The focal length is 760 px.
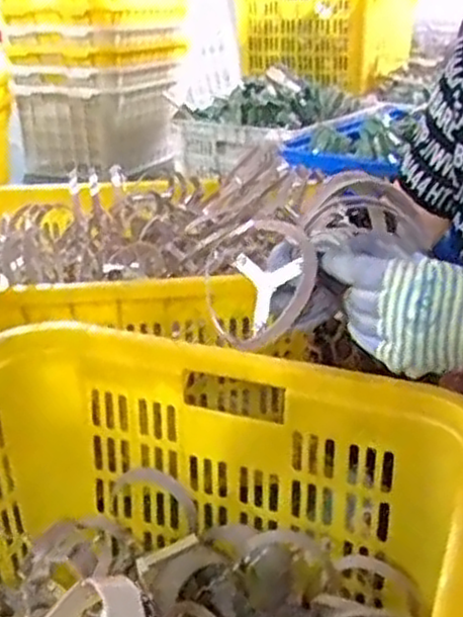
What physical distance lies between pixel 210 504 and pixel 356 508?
18.7 cm

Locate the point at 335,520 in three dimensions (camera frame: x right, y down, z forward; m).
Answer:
(0.120, 0.245, 0.887)

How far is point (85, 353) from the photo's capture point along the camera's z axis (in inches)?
37.01

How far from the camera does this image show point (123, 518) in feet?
3.312

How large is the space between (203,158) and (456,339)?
2.012 metres

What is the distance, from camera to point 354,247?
2.003 ft

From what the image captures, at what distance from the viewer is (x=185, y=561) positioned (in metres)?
0.917

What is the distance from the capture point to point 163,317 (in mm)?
1143

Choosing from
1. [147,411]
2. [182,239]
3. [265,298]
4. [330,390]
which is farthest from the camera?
[182,239]

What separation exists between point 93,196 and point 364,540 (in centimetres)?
76.3

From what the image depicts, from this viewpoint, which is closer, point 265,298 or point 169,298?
point 265,298

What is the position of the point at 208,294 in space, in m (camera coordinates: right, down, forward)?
(-0.033, -0.020, 1.100)

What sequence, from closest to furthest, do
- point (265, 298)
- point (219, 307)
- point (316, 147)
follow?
point (265, 298) < point (219, 307) < point (316, 147)

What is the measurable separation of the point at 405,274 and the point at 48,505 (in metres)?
0.660

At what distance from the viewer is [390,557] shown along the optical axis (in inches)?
33.90

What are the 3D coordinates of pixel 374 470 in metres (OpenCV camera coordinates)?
(0.158, 0.179, 0.842)

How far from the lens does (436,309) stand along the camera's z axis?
0.550 metres

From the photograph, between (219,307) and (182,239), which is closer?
(219,307)

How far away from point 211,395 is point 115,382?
29.8cm

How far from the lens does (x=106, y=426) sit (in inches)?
38.28

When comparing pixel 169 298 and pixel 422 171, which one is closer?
pixel 422 171

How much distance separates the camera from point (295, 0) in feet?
9.048

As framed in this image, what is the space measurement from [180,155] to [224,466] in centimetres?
176.5
